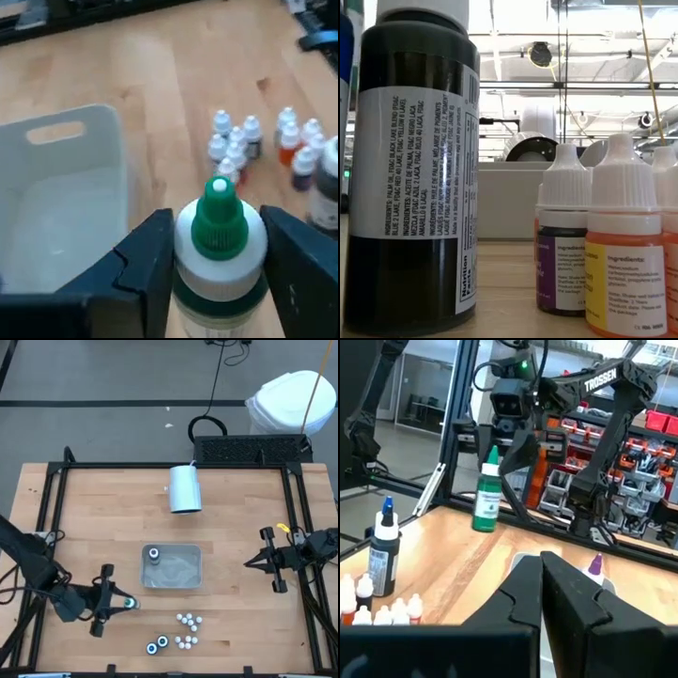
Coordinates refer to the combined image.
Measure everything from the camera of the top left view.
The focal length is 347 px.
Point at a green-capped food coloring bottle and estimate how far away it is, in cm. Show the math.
Location: (218, 240)
Edges: (176, 260), (263, 260)
Span in the image = 263 - 176 = 87 px
True span ≈ 2.2 cm
Distance from the camera = focal length * true span / span in the image = 347 * 2.2 / 87 = 8.8 cm
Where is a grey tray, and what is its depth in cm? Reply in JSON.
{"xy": [68, 200], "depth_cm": 35.0}
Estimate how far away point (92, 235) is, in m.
0.320
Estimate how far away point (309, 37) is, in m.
0.460
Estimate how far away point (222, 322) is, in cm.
9.4
